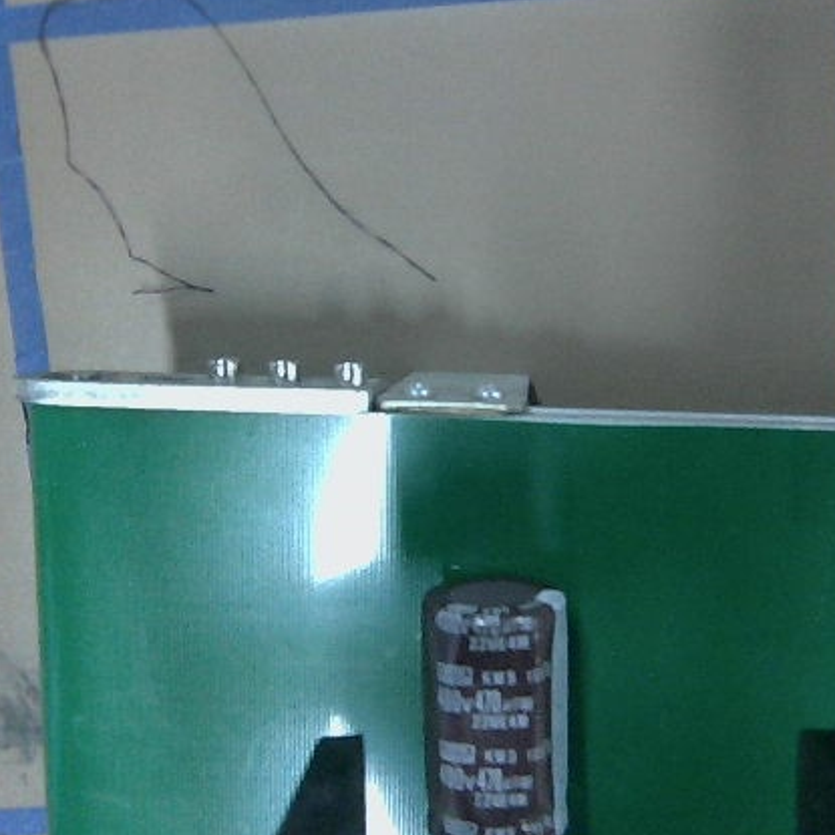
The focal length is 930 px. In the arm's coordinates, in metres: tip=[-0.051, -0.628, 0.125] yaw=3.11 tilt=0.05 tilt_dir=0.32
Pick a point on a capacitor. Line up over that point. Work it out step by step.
Capacitor: at (495, 685)
Going straight down, the gripper lands at: (571, 671)
Gap right in the picture ~ -0.016 m
Gap up in the picture ~ 0.000 m
Picture right, in the arm's axes = (cos(yaw), sin(yaw)) = (cos(3.11), sin(3.11)) = (-1.000, 0.032)
Picture up, in the arm's axes = (-sin(yaw), cos(yaw)) = (-0.032, -1.000)
Move = gap right * picture right + gap up * picture up = -0.016 * (-1.000, 0.032) + 0.000 * (-0.032, -1.000) = (0.016, -0.001) m
Goal = tip + move = (-0.051, -0.628) + (0.016, -0.001) = (-0.035, -0.629) m
Distance to move = sqrt(0.016**2 + (-0.001)**2) = 0.016 m
Lined up to begin with (within 0.02 m)? 0.016 < 0.02, so yes
